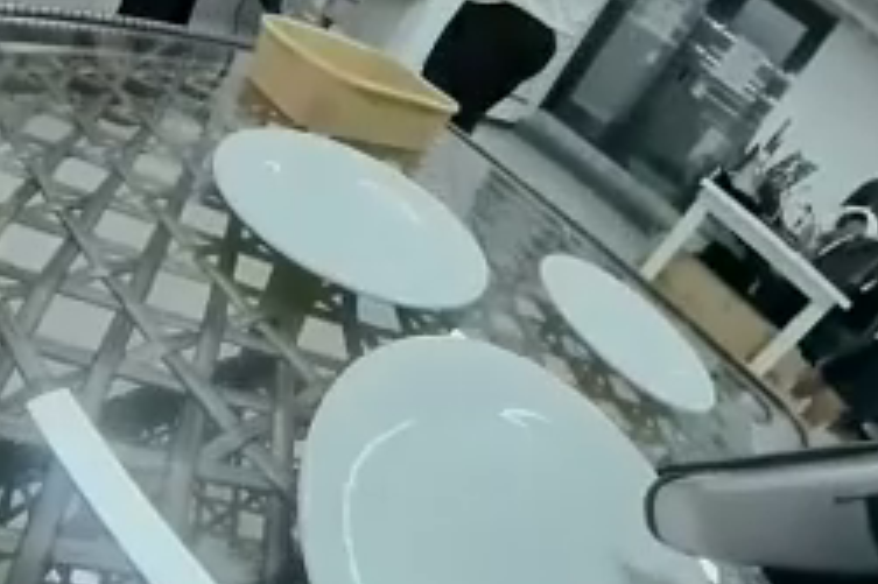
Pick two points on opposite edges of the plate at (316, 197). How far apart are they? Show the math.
Physical span ≈ 15.5 cm
Edges: (215, 152), (484, 286)
Span in pixels = √((484 - 215)² + (286 - 152)²) = 301 px
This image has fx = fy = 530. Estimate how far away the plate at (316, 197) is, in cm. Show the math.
Distance from the camera = focal length · physical span / span in pixels = 530 · 15.5 / 301 = 27.3 cm
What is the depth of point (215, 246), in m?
0.222
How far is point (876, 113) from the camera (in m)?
3.674
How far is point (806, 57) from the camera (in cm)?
392.3
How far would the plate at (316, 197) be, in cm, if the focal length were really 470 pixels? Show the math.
Distance from the camera = focal length · physical span / span in pixels = 470 · 15.5 / 301 = 24.2 cm
